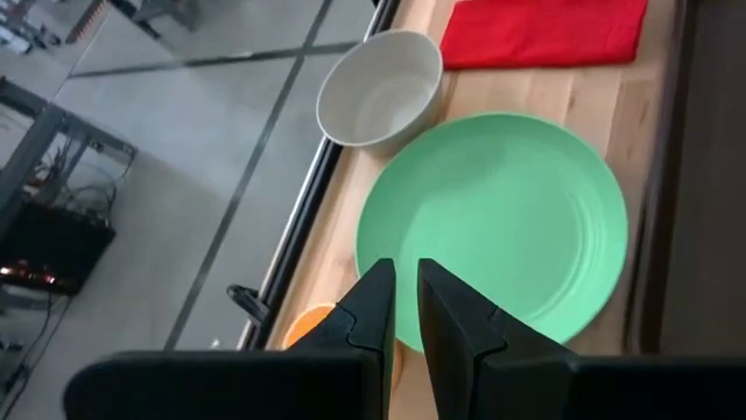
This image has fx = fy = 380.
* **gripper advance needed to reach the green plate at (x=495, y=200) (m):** 0.280
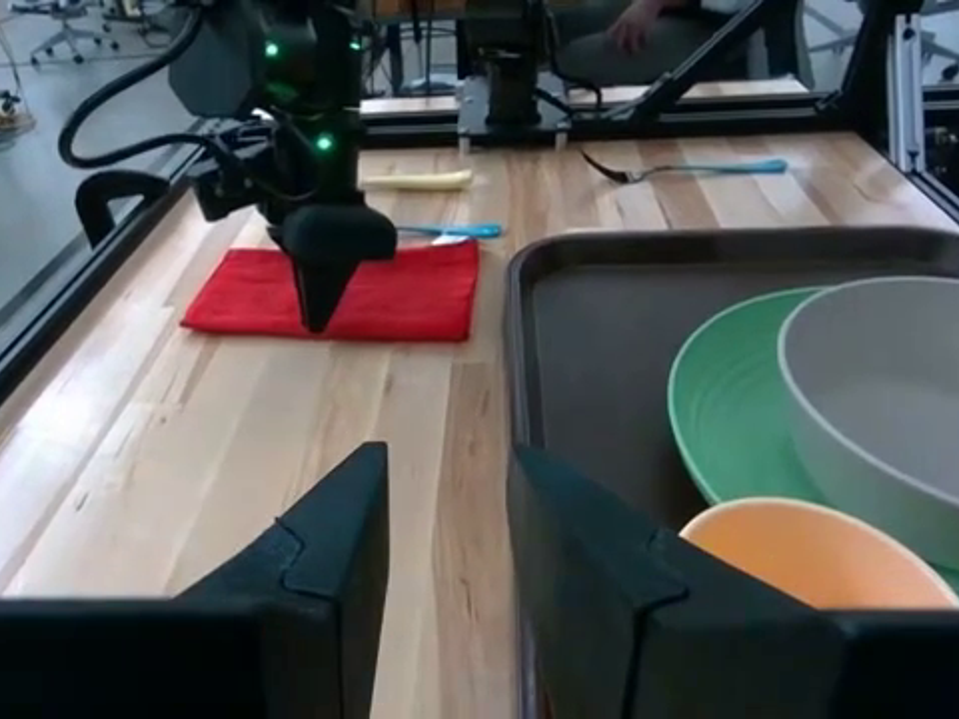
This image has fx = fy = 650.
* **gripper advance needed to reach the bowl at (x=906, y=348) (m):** 0.245
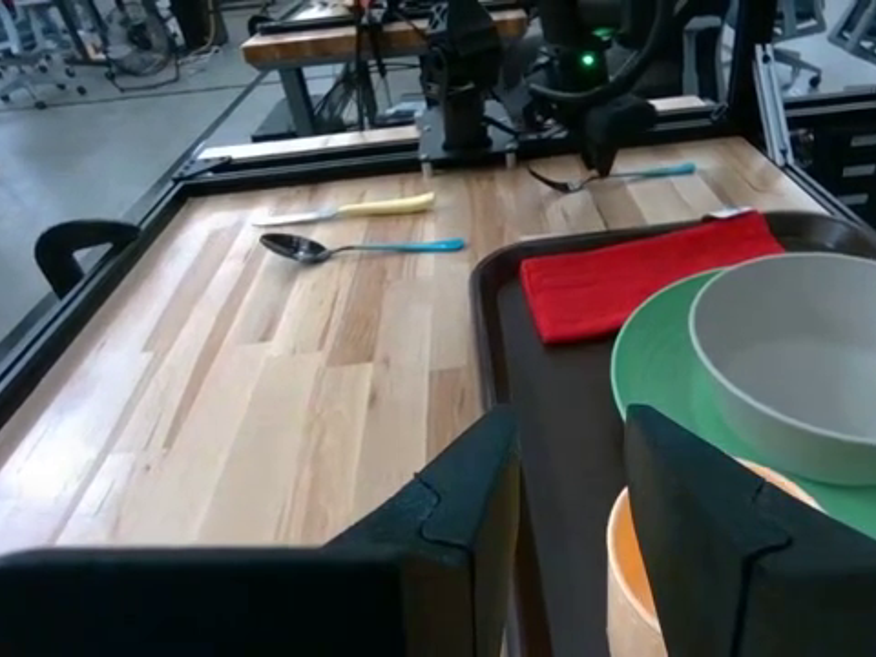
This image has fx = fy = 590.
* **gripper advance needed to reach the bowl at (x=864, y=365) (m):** 0.267
